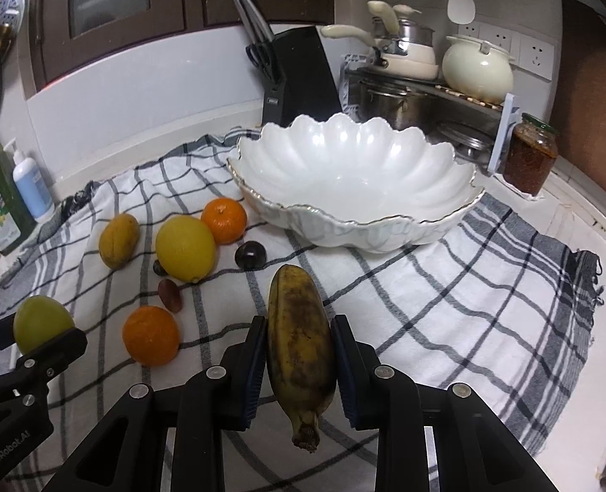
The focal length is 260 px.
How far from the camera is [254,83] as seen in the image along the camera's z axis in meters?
0.504

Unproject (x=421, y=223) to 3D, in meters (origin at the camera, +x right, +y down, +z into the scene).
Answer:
(0.089, -0.018, 0.182)

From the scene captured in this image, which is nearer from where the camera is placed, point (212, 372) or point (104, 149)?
point (212, 372)

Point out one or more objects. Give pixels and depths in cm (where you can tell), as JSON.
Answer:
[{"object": "spotted banana", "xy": [299, 344], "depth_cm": 9.4}, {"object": "white scalloped bowl", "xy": [355, 183], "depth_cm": 33.6}, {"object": "knife block", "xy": [299, 76], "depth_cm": 42.9}, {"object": "jar", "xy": [530, 157]}, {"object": "lemon", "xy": [185, 248], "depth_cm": 20.0}, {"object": "mango", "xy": [118, 240], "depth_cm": 23.3}]

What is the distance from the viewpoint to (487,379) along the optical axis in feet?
0.477

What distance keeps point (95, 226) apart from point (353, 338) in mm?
368

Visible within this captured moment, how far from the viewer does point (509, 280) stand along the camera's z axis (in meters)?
0.212

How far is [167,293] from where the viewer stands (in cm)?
19.8

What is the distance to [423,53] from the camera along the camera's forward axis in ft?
1.336

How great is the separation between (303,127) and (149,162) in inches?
11.78

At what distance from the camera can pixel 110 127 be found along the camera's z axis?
1.261ft

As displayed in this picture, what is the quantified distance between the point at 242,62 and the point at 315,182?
1.202 feet

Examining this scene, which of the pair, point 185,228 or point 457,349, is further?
point 185,228

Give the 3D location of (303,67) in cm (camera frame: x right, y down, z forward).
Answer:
(0.2, -34.3, 42.0)

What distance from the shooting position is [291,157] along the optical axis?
0.362m

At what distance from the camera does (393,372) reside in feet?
0.235

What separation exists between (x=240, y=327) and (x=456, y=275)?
0.205 meters

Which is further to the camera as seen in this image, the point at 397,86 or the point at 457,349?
the point at 397,86
